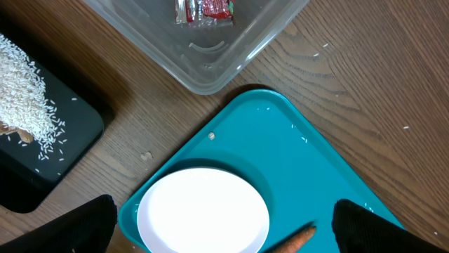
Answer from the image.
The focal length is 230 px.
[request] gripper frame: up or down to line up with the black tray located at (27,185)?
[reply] down
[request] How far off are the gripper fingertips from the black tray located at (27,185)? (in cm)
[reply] 34.9
